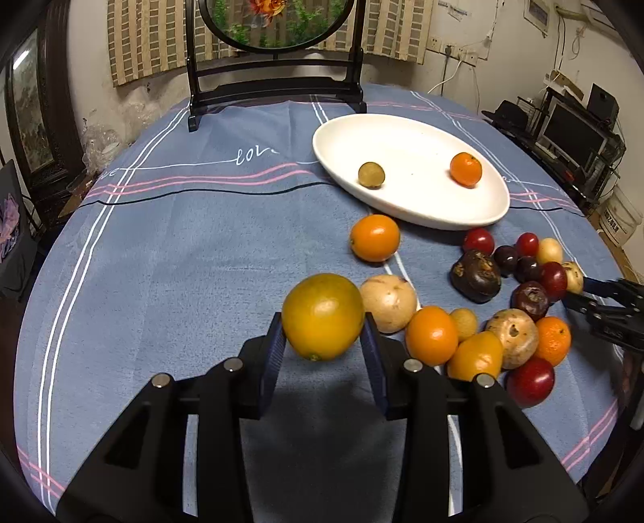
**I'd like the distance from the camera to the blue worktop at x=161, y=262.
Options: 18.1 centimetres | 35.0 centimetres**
18.1 centimetres

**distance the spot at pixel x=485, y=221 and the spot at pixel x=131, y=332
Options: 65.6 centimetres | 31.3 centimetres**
31.3 centimetres

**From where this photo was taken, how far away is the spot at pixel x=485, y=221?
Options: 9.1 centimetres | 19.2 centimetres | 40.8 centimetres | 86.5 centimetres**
19.2 centimetres

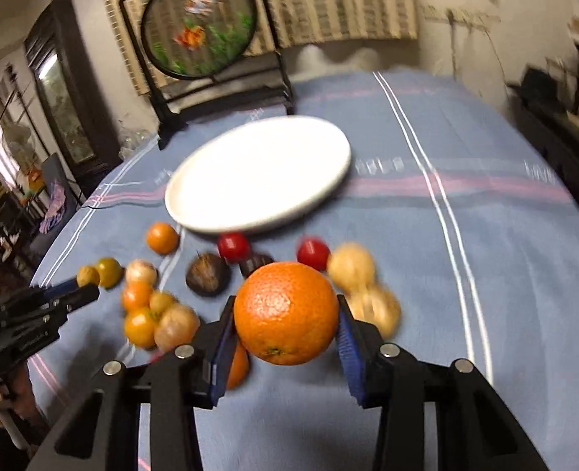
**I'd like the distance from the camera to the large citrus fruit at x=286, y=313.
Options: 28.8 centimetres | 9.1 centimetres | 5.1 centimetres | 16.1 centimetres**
9.1 centimetres

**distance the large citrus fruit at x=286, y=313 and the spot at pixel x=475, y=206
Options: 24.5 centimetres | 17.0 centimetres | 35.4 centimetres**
24.5 centimetres

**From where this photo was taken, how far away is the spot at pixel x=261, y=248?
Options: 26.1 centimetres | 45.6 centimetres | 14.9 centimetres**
26.1 centimetres

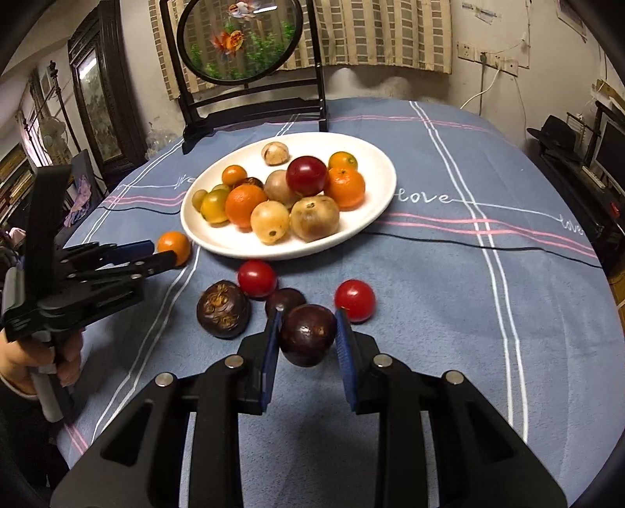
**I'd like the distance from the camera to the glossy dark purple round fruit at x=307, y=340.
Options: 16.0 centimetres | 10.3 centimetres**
10.3 centimetres

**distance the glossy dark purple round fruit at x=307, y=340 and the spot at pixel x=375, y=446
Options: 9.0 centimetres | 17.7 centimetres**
9.0 centimetres

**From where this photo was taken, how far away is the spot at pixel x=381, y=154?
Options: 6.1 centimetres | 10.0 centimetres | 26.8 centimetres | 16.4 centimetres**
26.8 centimetres

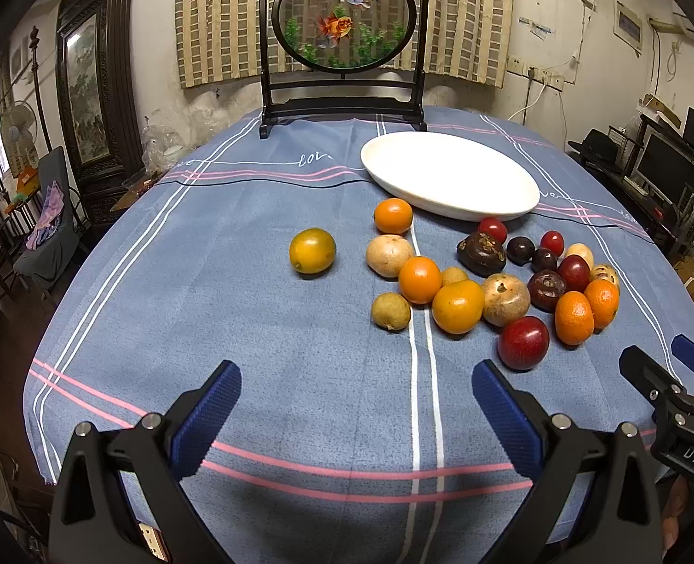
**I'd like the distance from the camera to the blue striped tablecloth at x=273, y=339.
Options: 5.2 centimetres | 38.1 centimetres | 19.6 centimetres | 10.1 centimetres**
19.6 centimetres

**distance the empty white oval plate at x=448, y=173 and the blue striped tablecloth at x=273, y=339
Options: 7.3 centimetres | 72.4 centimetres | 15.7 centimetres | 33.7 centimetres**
33.7 centimetres

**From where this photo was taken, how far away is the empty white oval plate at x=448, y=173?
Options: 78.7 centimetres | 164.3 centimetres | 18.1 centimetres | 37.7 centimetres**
37.7 centimetres

